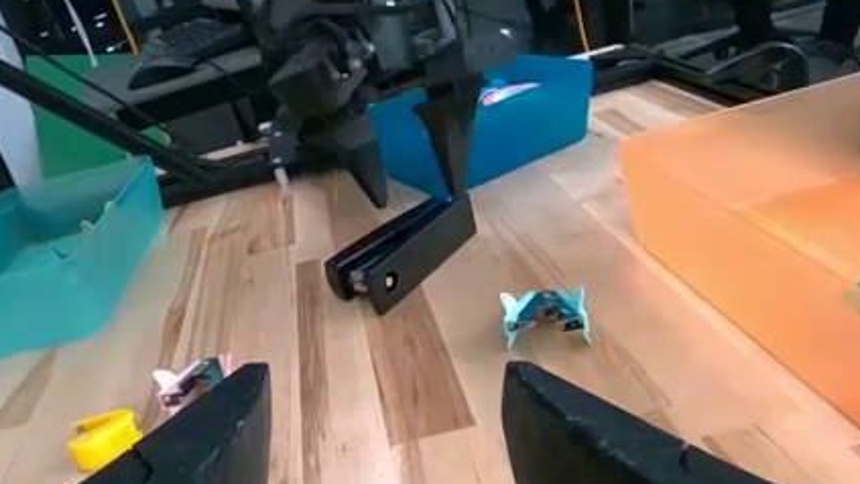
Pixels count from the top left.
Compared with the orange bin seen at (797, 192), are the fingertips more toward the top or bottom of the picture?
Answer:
Bottom.
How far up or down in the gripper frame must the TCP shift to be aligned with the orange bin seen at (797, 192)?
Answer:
Down: 0.044 metres.
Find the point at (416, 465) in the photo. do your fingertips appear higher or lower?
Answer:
Higher.
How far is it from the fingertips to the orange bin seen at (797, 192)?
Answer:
0.449 metres.
